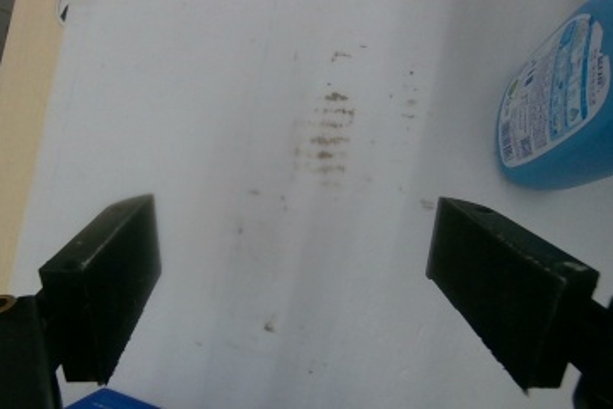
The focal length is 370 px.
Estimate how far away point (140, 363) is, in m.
0.297
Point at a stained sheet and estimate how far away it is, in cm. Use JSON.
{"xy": [237, 171], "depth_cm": 29.3}
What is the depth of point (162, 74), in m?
0.319
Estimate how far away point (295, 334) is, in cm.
27.0
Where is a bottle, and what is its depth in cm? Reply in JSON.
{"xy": [555, 109], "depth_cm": 17.8}
